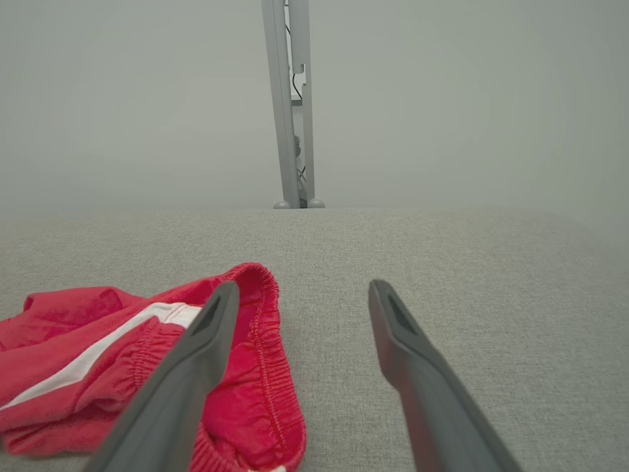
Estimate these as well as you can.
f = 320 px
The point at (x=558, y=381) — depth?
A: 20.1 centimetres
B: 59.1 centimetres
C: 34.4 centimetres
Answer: A: 20.1 centimetres
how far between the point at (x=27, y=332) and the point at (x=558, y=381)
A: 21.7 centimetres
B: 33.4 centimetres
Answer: B: 33.4 centimetres
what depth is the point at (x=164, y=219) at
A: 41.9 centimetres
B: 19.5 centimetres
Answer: A: 41.9 centimetres
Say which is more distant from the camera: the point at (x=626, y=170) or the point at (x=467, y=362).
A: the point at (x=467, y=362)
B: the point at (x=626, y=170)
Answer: B: the point at (x=626, y=170)
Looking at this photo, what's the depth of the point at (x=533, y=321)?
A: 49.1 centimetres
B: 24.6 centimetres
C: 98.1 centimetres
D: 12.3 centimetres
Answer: B: 24.6 centimetres
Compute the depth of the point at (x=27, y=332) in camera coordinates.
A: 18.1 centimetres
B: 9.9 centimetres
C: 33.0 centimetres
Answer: A: 18.1 centimetres
